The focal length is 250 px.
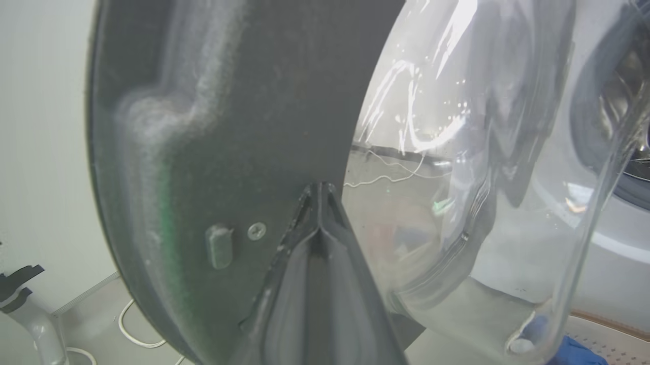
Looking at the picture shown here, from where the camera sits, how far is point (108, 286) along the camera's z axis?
0.93 meters

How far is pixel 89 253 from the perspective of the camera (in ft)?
2.63

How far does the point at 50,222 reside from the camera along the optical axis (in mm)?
687

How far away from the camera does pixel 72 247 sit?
29.71 inches

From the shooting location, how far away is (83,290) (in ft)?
2.70

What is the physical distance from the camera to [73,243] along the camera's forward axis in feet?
2.47

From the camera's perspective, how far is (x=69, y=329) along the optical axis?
0.79 m

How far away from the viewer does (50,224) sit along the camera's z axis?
0.69m

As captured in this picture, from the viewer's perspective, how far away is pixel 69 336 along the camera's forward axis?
768 mm
